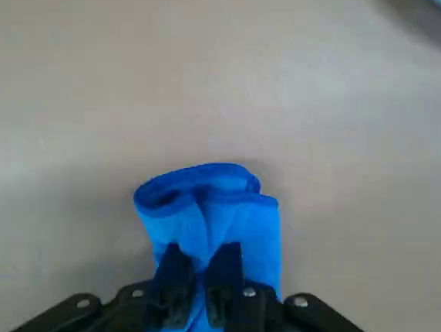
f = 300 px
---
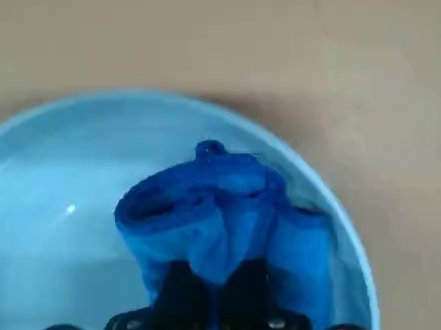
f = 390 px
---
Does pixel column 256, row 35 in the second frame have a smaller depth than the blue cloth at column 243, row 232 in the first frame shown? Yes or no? No
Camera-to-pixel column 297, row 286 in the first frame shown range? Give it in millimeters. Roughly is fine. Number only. 187
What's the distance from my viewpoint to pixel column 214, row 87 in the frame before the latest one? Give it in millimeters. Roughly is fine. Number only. 177
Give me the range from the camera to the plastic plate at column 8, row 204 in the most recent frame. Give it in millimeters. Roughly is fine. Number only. 174
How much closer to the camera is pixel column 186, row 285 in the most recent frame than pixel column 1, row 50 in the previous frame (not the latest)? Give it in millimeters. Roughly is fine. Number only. 46
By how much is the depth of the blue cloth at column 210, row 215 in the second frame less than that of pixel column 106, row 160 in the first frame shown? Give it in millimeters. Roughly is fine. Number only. 44
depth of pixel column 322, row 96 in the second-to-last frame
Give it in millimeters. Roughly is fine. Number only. 180
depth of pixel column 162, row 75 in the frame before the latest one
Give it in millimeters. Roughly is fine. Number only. 175
